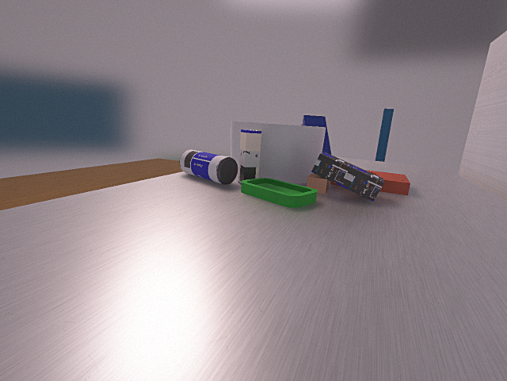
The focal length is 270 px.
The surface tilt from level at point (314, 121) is 37 degrees.
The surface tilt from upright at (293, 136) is 2 degrees.
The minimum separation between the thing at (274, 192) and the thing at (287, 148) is 3.8cm.
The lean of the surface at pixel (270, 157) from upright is 3 degrees.
